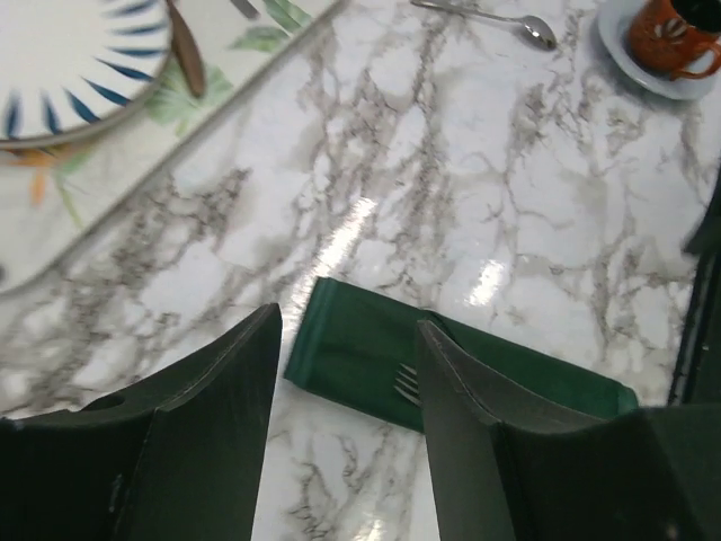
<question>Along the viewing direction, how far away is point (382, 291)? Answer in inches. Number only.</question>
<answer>12.9</answer>
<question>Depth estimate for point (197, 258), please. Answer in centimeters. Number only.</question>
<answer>30.4</answer>
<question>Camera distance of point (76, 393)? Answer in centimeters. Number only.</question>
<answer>26.0</answer>
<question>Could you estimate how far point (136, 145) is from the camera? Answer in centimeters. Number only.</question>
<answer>31.5</answer>
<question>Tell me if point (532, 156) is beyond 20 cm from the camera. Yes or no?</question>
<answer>Yes</answer>
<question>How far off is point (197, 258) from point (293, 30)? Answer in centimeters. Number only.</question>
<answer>22.6</answer>
